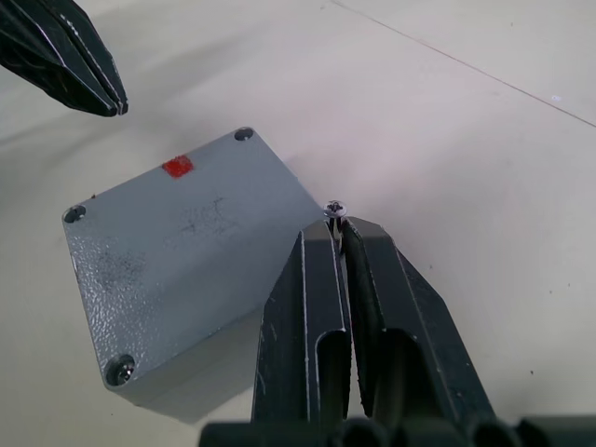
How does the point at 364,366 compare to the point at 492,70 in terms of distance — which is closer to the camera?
the point at 364,366

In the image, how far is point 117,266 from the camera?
11.2 cm

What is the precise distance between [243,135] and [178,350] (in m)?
0.087

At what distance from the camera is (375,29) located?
30.2cm

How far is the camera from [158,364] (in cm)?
9.2

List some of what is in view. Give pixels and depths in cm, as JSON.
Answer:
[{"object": "small screw", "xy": [334, 210], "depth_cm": 11.4}]

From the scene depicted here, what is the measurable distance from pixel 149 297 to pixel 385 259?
69 millimetres

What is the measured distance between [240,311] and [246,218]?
3.2 centimetres

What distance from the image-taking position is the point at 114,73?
0.132 meters

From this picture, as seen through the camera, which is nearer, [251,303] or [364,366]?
[364,366]

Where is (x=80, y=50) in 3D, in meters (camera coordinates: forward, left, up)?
(0.125, 0.075, 0.059)

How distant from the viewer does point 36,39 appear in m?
0.119

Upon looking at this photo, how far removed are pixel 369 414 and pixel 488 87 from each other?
0.247 m

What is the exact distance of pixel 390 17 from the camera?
0.312 m

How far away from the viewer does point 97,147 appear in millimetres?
237

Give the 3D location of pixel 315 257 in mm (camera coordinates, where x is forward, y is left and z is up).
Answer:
(79, -4, -8)

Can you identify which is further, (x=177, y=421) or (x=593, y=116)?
(x=593, y=116)

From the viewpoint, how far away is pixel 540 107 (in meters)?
0.228
